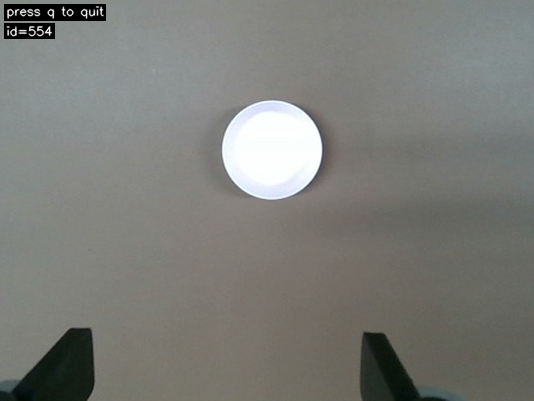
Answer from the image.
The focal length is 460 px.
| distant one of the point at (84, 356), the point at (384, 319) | The point at (384, 319). |
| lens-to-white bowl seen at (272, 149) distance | 23 in. |
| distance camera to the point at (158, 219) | 24 in. |
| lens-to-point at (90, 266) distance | 25 in. |
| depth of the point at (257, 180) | 23 in. |
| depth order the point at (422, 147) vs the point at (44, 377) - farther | The point at (422, 147). |
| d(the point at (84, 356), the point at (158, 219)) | 19 in. |
